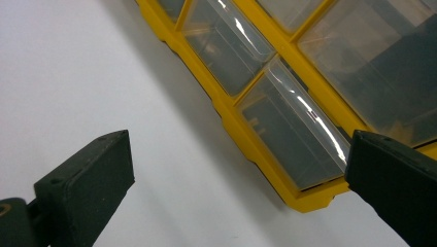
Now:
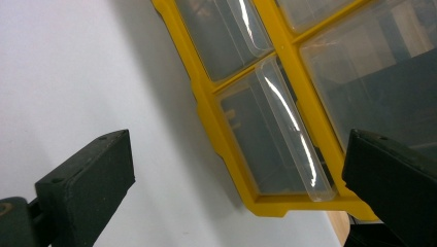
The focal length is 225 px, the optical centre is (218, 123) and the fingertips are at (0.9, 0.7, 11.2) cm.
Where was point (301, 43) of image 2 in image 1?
[298, 40]
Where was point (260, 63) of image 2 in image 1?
[267, 66]
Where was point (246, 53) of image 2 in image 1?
[254, 63]
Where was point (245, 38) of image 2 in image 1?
[251, 50]
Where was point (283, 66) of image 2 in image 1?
[288, 62]
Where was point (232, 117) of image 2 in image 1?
[256, 124]
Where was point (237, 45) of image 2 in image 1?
[245, 61]
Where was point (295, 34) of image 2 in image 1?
[290, 34]
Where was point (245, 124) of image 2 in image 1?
[270, 128]
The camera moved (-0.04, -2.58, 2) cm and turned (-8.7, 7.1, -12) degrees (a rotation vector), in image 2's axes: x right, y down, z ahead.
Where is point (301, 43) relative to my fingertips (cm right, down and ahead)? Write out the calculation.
In image 1: (298, 40)
Lens distortion: small
Without the rotation = (298, 40) rotated by (8.7, -7.1, 12) degrees = (291, 20)
Shift in y = 20 - 43 = -23 px
Pixels from centre = 20 - 123 = -103 px
Depth = (focal length * move down - pixels from centre * move ahead) / shift = (225 * (-2.58) - (-103) * 2) / (-23) = (-580.5 - (-206)) / (-23) = -374.5 / (-23) = 16.3 cm
Right of the camera = (x - centre x) * depth / focal length = (301 - 218) * 16.3 / 225 = 6.0 cm
Down from the camera = (y - centre y) * depth / focal length = (43 - 123) * 16.3 / 225 = -5.8 cm
Offset = (right, down, depth) - fingertips = (6.0, -5.8, 16.3) - (0.9, 0.7, 11.2) = (5.1, -6.5, 5.1) cm
Between the fingers? no
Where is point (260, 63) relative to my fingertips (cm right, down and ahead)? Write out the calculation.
In image 1: (267, 66)
Lens distortion: small
Without the rotation = (267, 66) rotated by (8.7, -7.1, 12) degrees = (255, 39)
Shift in y = 39 - 63 = -24 px
Pixels from centre = 39 - 123 = -84 px
Depth = (focal length * move down - pixels from centre * move ahead) / shift = (225 * (-2.58) - (-84) * 2) / (-24) = (-580.5 - (-168)) / (-24) = -412.5 / (-24) = 17.2 cm
Right of the camera = (x - centre x) * depth / focal length = (260 - 218) * 17.2 / 225 = 3.2 cm
Down from the camera = (y - centre y) * depth / focal length = (63 - 123) * 17.2 / 225 = -4.6 cm
Offset = (right, down, depth) - fingertips = (3.2, -4.6, 17.2) - (0.9, 0.7, 11.2) = (2.3, -5.3, 6.0) cm
Between the fingers? no
